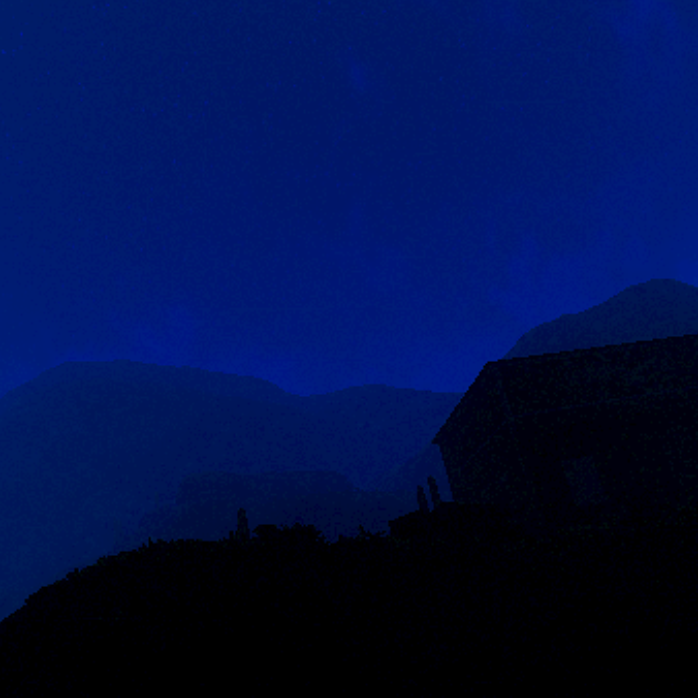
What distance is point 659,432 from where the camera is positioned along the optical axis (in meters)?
23.2

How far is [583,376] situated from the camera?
23.9 meters

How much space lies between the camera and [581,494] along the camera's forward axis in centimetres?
3015

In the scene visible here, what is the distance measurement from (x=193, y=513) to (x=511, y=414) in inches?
1700

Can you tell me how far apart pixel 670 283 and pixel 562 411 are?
2341 inches

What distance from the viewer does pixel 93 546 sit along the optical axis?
81.4m

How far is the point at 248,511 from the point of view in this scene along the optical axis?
56.5 meters

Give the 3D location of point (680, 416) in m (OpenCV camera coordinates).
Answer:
(11.30, 2.25, 21.26)

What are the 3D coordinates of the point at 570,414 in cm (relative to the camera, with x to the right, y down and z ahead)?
(807, 234, 2310)

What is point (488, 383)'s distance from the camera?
24133 mm

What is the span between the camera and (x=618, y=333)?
6301cm

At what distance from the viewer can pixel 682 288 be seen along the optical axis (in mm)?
72482

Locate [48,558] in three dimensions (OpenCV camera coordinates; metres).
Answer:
(-35.19, 24.98, 81.33)

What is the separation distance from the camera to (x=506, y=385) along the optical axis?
919 inches
